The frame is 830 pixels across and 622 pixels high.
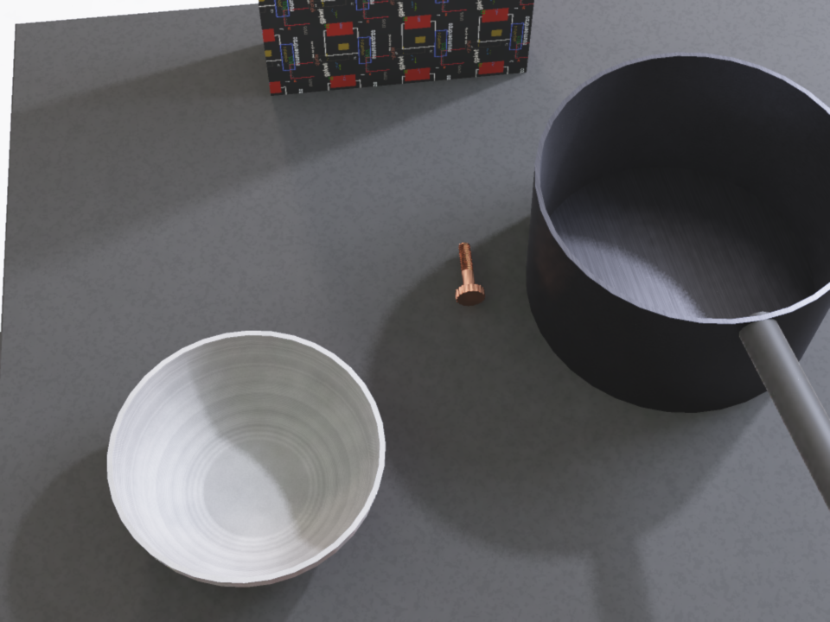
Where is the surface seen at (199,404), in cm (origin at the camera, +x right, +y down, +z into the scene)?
(-13.2, 5.8, 83.6)

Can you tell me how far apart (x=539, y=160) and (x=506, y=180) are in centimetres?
13.5

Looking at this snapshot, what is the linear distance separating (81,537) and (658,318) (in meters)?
0.364

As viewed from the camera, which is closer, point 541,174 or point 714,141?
point 541,174

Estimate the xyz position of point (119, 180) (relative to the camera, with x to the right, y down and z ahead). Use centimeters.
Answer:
(-20.6, -9.1, 94.9)

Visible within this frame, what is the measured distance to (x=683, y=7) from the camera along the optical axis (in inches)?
40.77

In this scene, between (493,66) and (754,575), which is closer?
(754,575)

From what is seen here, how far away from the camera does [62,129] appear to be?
973 millimetres

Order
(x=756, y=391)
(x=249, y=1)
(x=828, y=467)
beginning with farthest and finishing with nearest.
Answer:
(x=249, y=1) > (x=756, y=391) > (x=828, y=467)

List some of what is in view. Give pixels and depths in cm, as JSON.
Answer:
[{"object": "pot", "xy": [689, 236], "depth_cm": 92.1}]

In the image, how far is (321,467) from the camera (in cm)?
83.0

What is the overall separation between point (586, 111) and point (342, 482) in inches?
11.09

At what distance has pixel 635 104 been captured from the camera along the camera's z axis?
891 millimetres

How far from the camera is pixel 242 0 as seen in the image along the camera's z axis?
7.020ft

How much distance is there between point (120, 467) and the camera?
787 millimetres

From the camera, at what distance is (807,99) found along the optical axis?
2.770 ft

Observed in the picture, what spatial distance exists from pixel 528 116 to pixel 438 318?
0.599 feet

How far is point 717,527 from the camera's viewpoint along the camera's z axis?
81.6cm
